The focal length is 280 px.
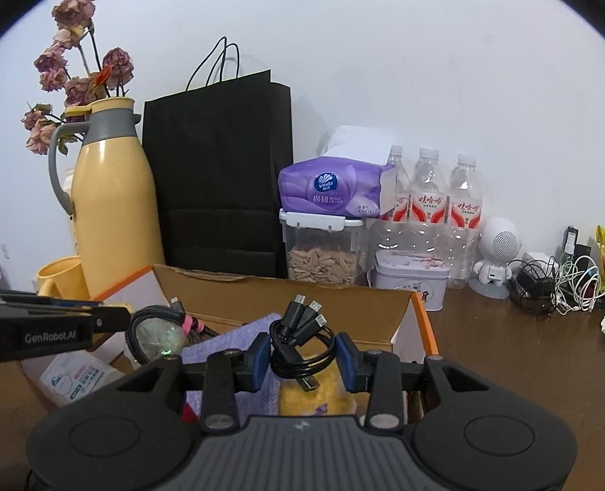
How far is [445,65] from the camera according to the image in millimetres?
335

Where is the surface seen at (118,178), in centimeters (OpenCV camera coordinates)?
(-23.8, -12.0, 29.1)

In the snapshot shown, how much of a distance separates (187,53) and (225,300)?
0.508 m

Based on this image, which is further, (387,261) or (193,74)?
(193,74)

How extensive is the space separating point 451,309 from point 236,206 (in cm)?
34.8

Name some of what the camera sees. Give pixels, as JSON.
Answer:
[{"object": "coiled cable", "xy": [303, 353]}]

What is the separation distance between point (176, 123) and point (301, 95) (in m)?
0.213

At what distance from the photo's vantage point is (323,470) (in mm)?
42

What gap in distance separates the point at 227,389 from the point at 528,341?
38.8cm

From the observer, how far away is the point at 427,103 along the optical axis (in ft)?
1.222

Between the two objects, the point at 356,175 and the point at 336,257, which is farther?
the point at 336,257

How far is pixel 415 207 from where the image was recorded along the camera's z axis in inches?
15.77

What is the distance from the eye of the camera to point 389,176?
338 mm

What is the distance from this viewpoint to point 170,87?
0.441 meters

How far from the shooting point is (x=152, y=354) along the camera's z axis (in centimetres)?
21.5

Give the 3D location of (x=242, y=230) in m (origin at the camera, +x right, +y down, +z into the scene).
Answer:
(-0.089, -0.060, 0.404)

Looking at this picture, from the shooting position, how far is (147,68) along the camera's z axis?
0.428 m
